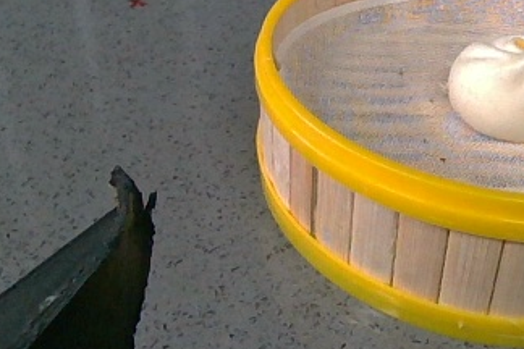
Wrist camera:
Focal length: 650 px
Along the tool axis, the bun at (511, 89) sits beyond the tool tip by 0.16 metres.
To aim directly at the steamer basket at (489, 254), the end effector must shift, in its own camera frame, down.
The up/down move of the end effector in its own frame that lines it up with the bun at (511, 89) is 0.07 metres down.
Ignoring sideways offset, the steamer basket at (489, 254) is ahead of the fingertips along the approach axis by 0.08 metres.
